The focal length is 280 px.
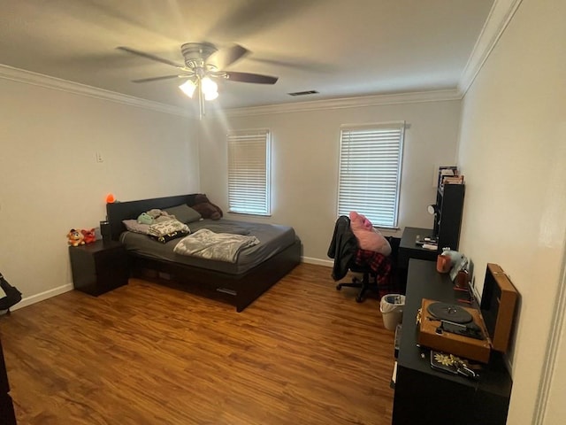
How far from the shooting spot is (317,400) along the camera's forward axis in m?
1.93

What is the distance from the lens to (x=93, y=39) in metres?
2.16

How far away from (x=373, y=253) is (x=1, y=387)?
3.05 m

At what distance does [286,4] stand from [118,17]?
112 centimetres

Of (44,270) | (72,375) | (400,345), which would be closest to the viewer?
(400,345)

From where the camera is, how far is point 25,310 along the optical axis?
3.05m

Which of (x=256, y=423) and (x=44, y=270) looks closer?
(x=256, y=423)

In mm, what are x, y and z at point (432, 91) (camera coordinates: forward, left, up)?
(3510, -1905, 1534)

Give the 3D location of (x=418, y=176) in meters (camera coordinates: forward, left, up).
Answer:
(3.77, -1.85, 0.49)

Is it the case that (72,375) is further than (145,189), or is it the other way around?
(145,189)

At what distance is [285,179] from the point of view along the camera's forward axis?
462 centimetres

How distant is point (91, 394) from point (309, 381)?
1.56 meters

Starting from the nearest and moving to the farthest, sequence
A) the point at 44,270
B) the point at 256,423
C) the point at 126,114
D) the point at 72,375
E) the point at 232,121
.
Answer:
the point at 256,423 → the point at 72,375 → the point at 44,270 → the point at 126,114 → the point at 232,121

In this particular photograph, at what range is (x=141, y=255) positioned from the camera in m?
3.72

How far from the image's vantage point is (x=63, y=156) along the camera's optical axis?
132 inches

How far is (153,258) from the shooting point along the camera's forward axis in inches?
143

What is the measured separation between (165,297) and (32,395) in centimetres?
150

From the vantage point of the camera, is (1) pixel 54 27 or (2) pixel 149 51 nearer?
(1) pixel 54 27

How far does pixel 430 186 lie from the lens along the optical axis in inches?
147

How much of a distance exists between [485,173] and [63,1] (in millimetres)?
2902

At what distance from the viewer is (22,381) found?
2.06 metres

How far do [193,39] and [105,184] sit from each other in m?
2.64

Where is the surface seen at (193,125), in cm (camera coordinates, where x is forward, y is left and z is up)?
(524, 170, 165)
